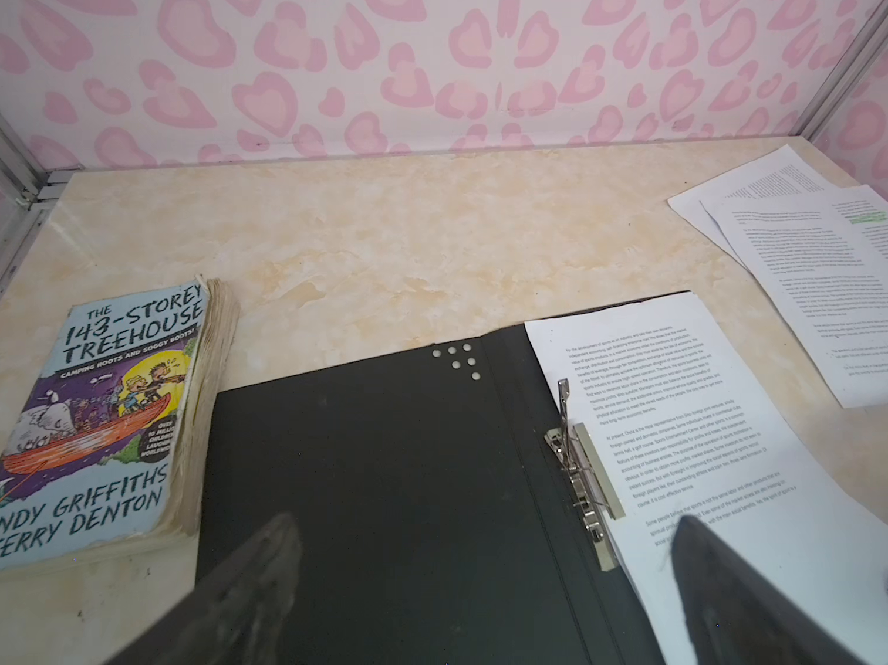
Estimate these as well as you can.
With the camera looking straight north, which compass direction, east or west, leads from the files located at (694, 425) toward the black folder located at (389, 479)? West
Seen from the camera, does reaching the black folder located at (389, 479) from its left put the hand between the colourful paperback book located at (97, 425) and the black folder located at (389, 479)? Yes
After a left-right flip of the image, is the files located at (694, 425) to the left or right of the colourful paperback book located at (97, 425)? Left
